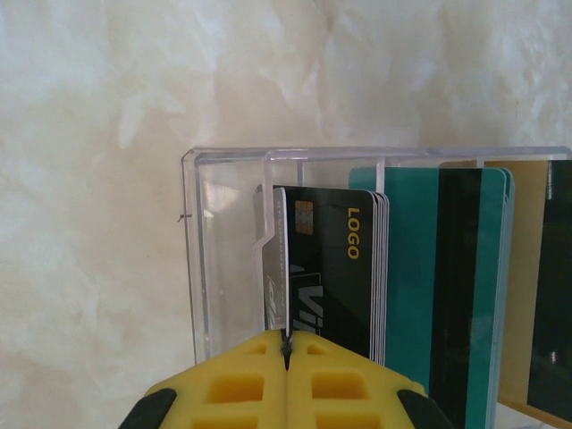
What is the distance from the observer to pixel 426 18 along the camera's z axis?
160 millimetres

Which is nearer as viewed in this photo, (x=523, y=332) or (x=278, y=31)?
(x=523, y=332)

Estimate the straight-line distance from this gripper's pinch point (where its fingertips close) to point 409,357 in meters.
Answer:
0.047

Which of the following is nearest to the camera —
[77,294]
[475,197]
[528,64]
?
[475,197]

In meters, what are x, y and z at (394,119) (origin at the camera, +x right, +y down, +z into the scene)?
(0.050, -0.046, 0.161)

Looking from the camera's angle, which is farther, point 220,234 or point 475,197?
point 220,234

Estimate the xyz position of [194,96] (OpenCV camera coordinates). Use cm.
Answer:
(-3.4, -4.4, 12.8)

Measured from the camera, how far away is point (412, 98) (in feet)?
0.536

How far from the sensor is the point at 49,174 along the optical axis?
0.115 m

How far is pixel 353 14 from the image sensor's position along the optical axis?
0.147 m

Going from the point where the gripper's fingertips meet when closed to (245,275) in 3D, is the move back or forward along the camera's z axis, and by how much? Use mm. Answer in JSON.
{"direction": "forward", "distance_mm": 49}

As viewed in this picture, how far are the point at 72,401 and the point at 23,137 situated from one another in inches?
3.73

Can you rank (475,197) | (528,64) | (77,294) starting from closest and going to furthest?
(475,197)
(77,294)
(528,64)

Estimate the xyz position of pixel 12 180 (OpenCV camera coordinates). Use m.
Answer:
(-0.088, -0.012, 0.112)

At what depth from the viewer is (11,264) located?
0.115 metres

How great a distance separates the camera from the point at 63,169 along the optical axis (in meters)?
0.116

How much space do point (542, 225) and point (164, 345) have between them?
0.454 ft

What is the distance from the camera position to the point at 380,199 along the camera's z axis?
0.097 meters

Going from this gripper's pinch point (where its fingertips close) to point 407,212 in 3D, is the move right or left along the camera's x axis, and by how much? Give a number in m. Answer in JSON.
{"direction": "right", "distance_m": 0.038}

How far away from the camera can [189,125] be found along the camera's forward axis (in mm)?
129

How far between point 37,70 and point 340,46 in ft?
0.364

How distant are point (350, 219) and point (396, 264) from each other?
1.10 inches

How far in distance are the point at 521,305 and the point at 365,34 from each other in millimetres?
121

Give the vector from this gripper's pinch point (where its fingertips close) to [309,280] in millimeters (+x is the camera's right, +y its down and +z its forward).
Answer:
(7, -15, 21)

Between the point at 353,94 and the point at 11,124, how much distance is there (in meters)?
0.126

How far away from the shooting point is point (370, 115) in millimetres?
156
